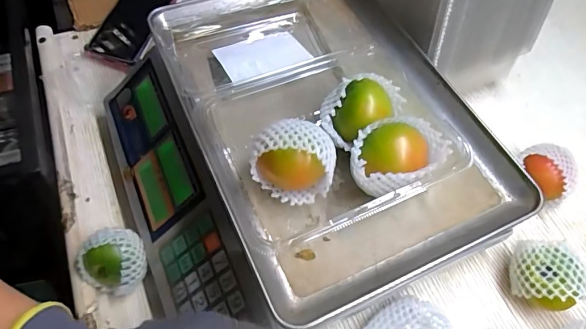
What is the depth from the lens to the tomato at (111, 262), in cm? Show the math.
Opposite edges: (74, 262), (147, 262)
Physical span parallel to the image plane ≈ 6.8 cm
Span in the image = 147 - 74 = 73 px
Focal length ≈ 410 px
Distance = focal length × physical span / span in the image = 410 × 6.8 / 73 = 38.2 cm
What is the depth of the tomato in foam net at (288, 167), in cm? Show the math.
Opposite edges: (293, 118), (293, 205)
Physical span parallel to the image plane ≈ 6.6 cm
Span in the image = 205 - 118 = 87 px
Distance = focal length × physical span / span in the image = 410 × 6.6 / 87 = 31.1 cm
